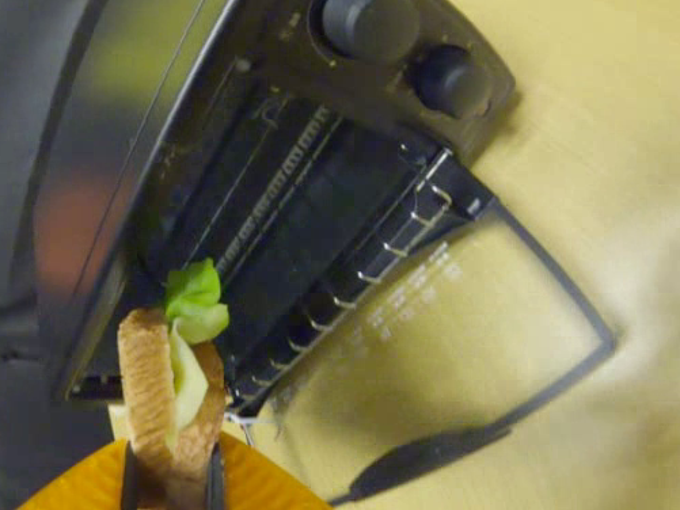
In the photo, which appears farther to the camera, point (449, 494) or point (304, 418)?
point (304, 418)

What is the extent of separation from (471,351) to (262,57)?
223 millimetres

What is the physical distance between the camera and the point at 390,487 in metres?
0.272

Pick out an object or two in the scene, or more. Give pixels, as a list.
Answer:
- light wooden table (648,179)
- black toaster oven (268,125)
- sandwich (170,398)

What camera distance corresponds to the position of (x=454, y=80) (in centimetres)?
18.5

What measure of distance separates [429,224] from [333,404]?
0.585ft

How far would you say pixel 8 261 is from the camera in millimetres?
591

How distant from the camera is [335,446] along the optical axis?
315 mm

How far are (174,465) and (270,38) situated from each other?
16.8cm

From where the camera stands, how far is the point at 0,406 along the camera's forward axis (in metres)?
0.692

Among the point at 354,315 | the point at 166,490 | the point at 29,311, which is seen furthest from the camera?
the point at 29,311

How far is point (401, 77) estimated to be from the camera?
0.184 metres

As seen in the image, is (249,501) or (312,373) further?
(312,373)

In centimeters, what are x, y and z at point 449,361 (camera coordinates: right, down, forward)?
(7.7, 7.6, 27.5)

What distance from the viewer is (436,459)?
25.9 cm

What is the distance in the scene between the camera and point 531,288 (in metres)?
0.246

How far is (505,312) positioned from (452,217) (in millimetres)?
73

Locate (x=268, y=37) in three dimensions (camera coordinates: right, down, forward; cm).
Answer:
(-1.9, -9.1, 14.1)
